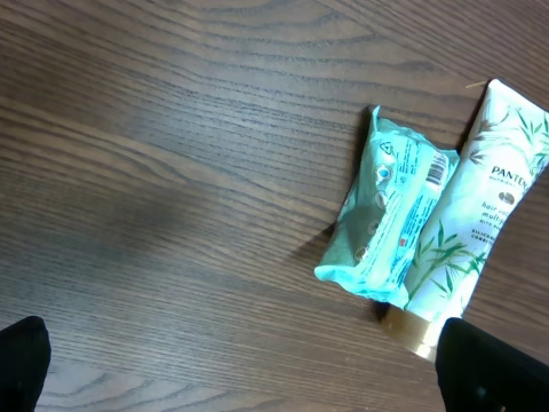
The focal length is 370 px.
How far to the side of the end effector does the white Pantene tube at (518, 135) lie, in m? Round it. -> 0.21 m to the right.
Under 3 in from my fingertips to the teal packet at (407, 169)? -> No.
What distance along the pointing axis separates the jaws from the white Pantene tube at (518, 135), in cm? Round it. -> About 20 cm.
